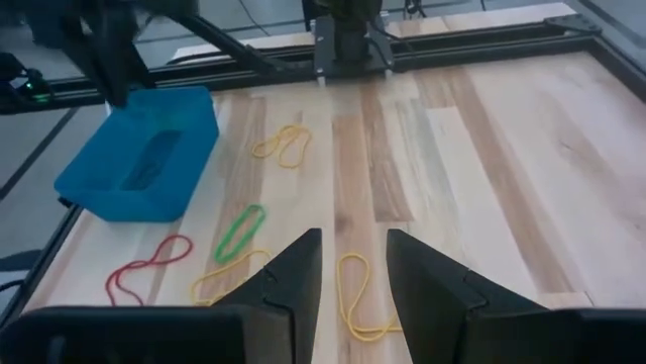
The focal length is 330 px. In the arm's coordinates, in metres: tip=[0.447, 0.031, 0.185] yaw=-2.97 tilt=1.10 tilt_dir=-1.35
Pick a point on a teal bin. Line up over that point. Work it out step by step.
Teal bin: at (128, 178)
Where the gripper would land: below the picture
Offset right in the picture ≈ -0.293 m
Offset up in the picture ≈ 0.238 m
Picture right, in the arm's axes = (cos(yaw), sin(yaw)) = (cos(-2.97), sin(-2.97)) = (-0.985, -0.171)
Picture up, in the arm's axes = (-sin(yaw), cos(yaw)) = (0.171, -0.985)
Move = offset right · picture right + offset up · picture up = -0.293 · (-0.985, -0.171) + 0.238 · (0.171, -0.985) = (0.329, -0.184) m
Goal = tip + move = (0.447, 0.031) + (0.329, -0.184) = (0.776, -0.153) m
Distance to move = √(0.329² + (-0.184)²) = 0.377 m
Already lined up (within 0.02 m)? 0.377 ≥ 0.02, so no
